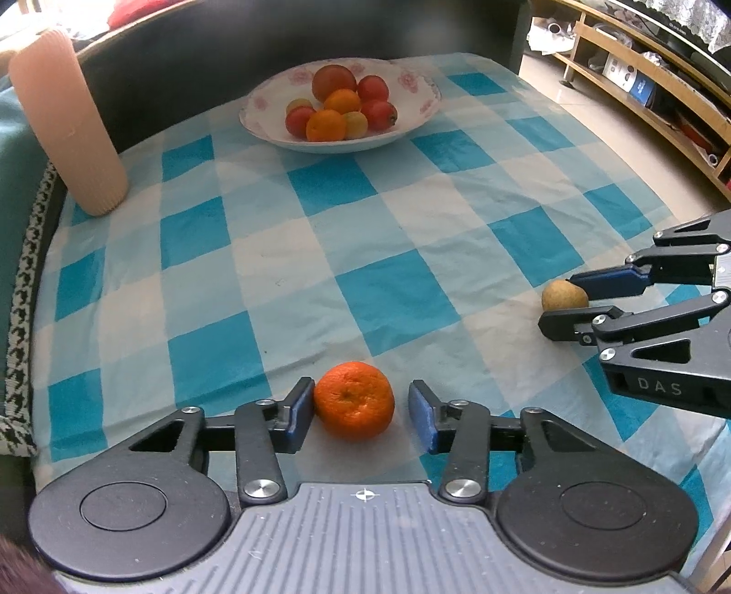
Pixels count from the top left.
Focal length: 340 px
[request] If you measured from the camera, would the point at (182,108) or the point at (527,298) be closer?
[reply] The point at (527,298)
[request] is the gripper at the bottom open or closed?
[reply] partly open
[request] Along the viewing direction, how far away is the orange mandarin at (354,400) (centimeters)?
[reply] About 13.0 cm
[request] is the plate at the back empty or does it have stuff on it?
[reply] it has several round fruits piled on it.
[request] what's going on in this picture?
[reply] a gripper's jaws are around an orange fruit on a blue and white checked cloth, while another gripper at the right holds a small tan round thing and a plate of fruit sits at the back.
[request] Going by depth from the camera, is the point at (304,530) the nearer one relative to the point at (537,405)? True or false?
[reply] True
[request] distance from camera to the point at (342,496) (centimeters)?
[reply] About 6.2 cm
